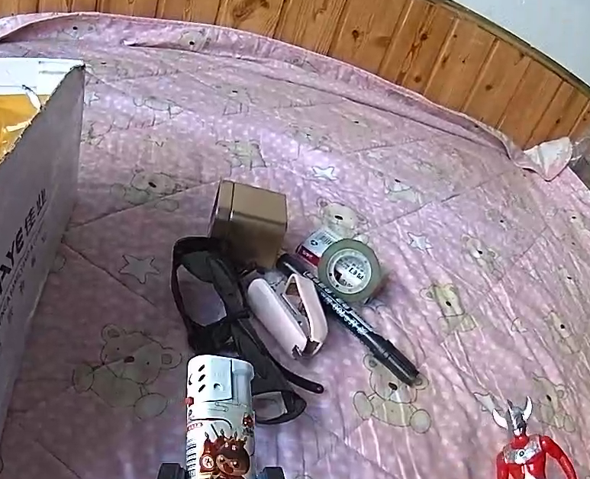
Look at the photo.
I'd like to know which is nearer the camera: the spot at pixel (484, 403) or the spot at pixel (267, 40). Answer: spot at pixel (484, 403)
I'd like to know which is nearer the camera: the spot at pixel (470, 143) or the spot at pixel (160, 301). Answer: spot at pixel (160, 301)
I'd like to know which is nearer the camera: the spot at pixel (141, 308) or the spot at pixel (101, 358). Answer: spot at pixel (101, 358)
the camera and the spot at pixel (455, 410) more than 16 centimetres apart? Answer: Yes.
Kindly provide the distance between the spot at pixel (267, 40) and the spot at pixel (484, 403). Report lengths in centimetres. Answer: 60.6
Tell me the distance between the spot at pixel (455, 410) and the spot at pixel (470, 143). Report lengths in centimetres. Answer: 63.3
